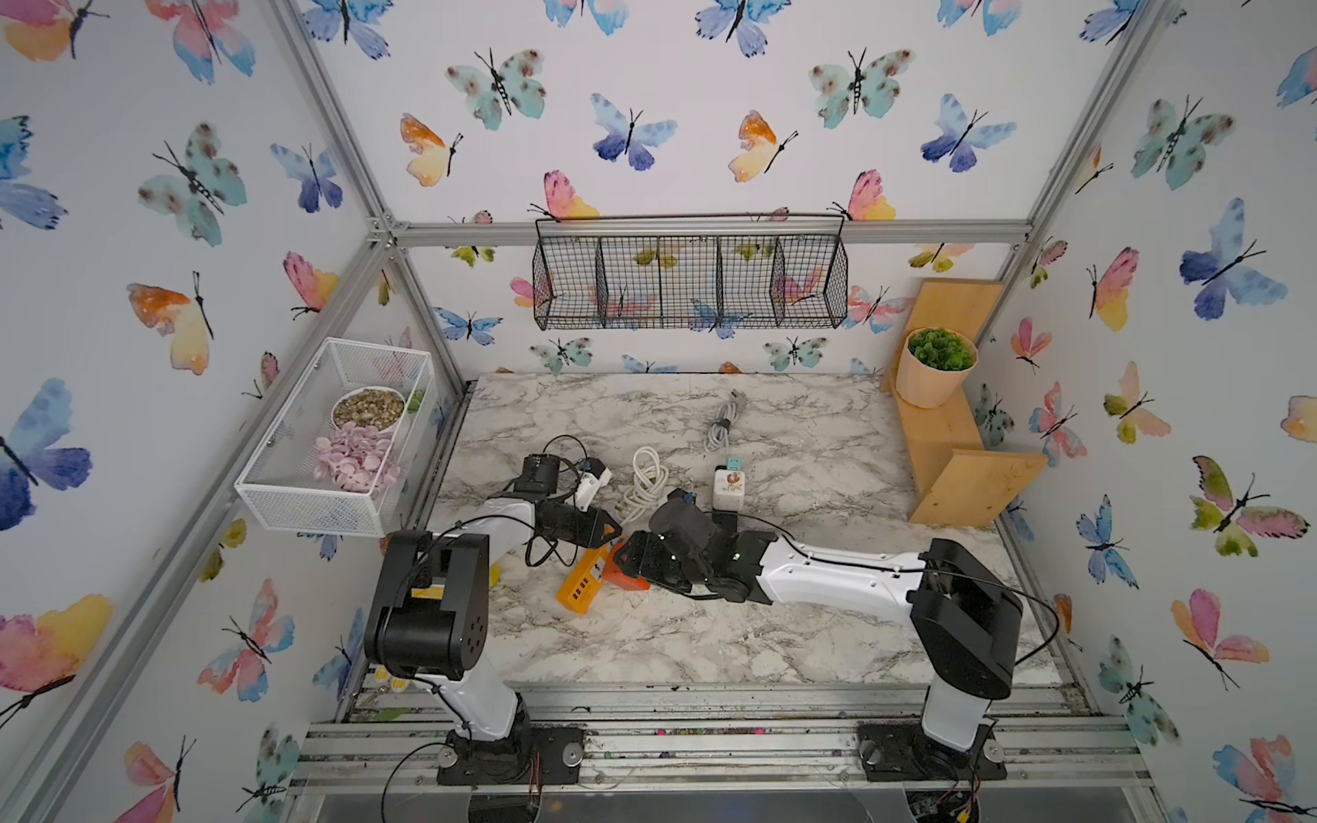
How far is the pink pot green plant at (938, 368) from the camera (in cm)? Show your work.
Physical span ~ 16.6 cm
Opposite edges: (938, 327), (938, 409)
Span in the image = 409 - 327 = 82 px
Focal length ~ 520 px
Depth = focal length * physical span / span in the image = 520 * 16.6 / 82 = 105.3 cm
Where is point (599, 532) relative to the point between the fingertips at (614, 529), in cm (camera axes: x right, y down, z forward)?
-1.6, -1.0, -8.0
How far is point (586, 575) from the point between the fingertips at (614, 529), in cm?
10.7
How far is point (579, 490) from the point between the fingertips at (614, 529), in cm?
12.7
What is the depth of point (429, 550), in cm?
52.1
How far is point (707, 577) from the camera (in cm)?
64.0
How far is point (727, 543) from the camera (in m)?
0.67
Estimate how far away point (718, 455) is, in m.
1.09
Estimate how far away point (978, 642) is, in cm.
46.3
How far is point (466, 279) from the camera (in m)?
1.05
